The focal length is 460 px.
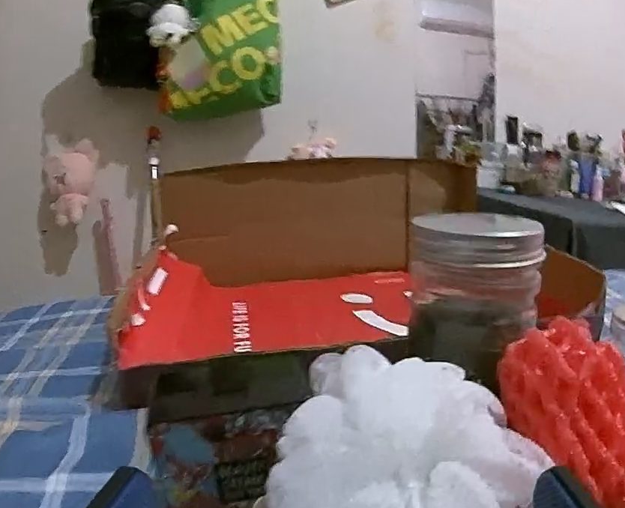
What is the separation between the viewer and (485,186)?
139.0 centimetres

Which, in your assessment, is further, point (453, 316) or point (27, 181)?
point (27, 181)

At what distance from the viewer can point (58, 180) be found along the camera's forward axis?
122.2 cm

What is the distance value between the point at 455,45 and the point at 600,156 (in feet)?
2.085

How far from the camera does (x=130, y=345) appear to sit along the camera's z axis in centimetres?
28.8

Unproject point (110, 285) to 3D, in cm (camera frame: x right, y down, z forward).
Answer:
(-65.7, 8.2, 139.4)

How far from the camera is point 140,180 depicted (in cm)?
135.0

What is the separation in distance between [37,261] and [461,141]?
57.59 inches

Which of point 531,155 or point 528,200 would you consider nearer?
point 528,200

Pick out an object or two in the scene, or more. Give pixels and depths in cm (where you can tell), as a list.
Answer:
- white mesh bath pouf [402,494]
- patterned box [221,455]: 16.1 cm
- orange-red foam net [574,410]

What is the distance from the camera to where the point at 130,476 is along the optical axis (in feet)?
0.305

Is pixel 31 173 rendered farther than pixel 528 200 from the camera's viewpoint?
Yes

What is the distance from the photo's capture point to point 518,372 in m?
0.139

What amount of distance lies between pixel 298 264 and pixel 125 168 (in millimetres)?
1022

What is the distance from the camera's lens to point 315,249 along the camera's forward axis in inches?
20.85

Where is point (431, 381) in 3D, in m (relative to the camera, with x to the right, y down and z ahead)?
(0.036, 0.038, 0.131)

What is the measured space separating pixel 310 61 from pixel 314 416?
138.6cm

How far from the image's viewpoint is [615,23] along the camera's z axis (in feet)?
4.691
